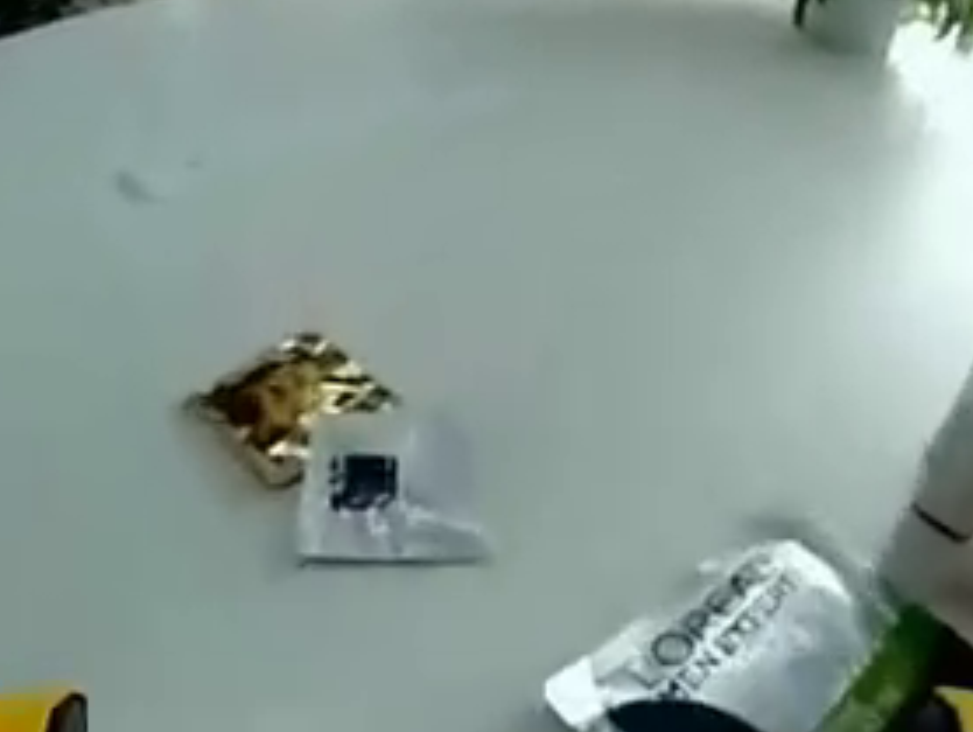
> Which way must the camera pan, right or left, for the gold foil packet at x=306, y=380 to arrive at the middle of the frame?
Left
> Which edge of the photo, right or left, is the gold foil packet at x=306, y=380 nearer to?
Left
